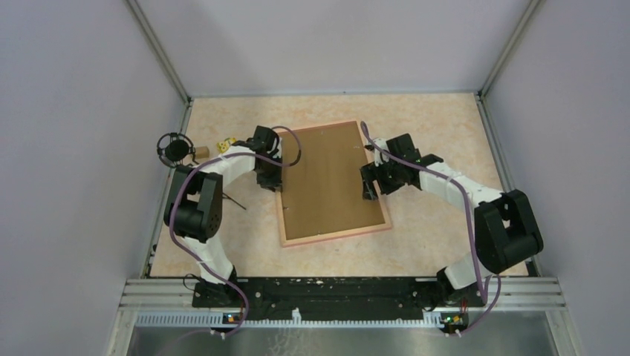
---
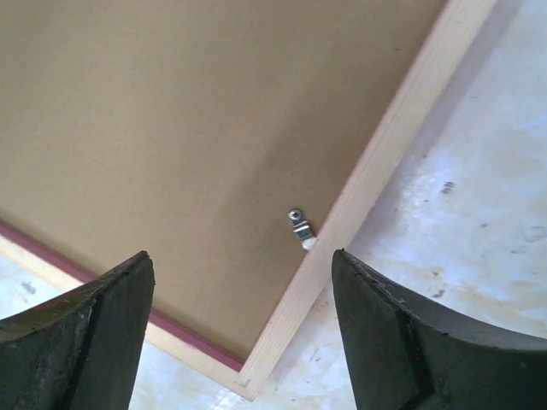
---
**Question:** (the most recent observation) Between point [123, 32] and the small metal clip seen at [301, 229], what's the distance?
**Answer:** 5.6 inches

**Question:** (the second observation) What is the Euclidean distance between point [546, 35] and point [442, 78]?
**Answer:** 1.6 inches

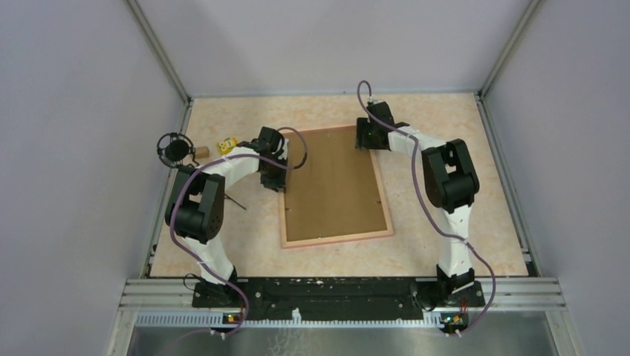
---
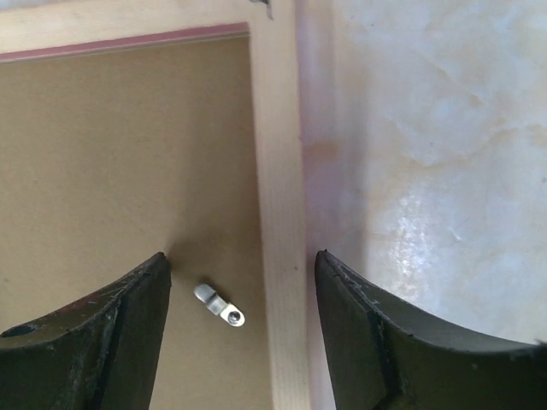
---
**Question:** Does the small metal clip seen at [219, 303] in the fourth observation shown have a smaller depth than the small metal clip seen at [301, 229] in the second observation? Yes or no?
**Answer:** yes

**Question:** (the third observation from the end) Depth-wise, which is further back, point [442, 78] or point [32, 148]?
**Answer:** point [32, 148]

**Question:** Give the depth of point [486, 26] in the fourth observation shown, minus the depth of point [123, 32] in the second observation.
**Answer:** -2.3 inches

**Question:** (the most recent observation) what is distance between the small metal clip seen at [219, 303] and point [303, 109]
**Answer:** 3.5 inches

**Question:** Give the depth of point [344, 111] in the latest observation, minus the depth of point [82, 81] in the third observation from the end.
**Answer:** -2.4 inches

